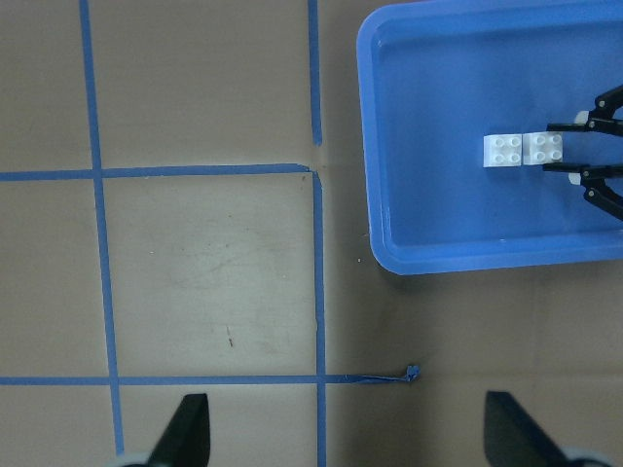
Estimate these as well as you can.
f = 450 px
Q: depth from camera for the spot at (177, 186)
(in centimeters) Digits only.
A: 49.7
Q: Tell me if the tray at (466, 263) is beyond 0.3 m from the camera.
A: Yep.
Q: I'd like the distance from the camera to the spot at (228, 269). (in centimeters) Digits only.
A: 50.7
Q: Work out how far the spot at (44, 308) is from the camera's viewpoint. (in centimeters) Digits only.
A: 52.0
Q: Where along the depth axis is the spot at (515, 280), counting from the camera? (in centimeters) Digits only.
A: 49.8
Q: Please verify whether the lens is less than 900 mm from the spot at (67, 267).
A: Yep.
